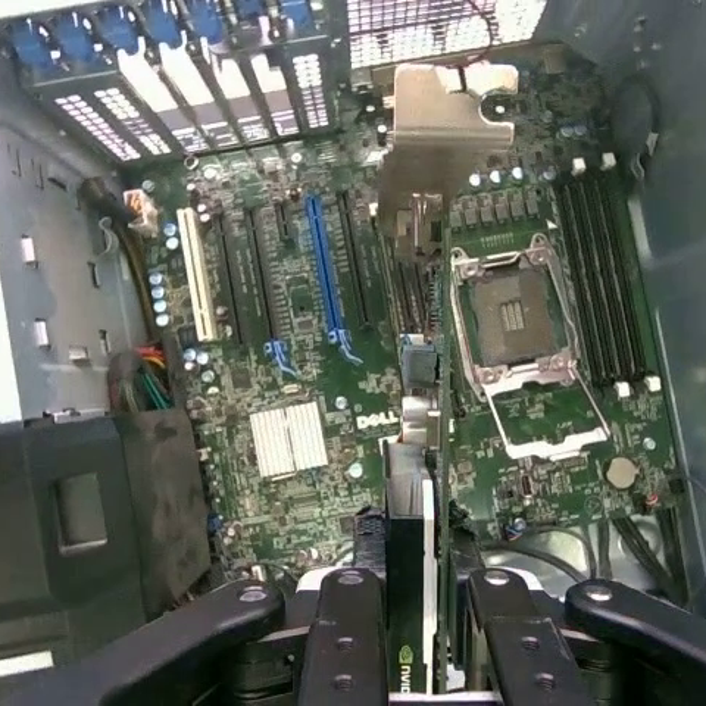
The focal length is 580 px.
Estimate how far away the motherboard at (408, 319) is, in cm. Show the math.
True size ≈ 31.0 cm
Opposite edges: (171, 372), (637, 270)
Size in the image = √((637 - 171)² + (372 - 270)²) = 477 px
Depth = focal length · true size / size in the image = 580 · 31.0 / 477 = 37.7 cm
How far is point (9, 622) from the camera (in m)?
0.233
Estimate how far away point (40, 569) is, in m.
0.228
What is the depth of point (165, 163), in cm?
38.3
